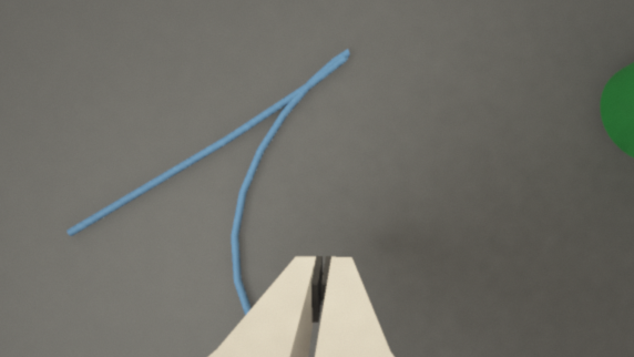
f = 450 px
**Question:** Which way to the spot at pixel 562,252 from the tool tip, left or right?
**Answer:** That's right.

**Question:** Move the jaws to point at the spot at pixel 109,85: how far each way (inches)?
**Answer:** Move the gripper 3.7 inches left and 1.9 inches up.

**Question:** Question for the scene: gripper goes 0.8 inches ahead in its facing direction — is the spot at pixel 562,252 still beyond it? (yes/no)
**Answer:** Yes

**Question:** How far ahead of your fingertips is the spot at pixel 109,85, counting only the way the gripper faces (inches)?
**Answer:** 2.6 inches in the pointing direction.

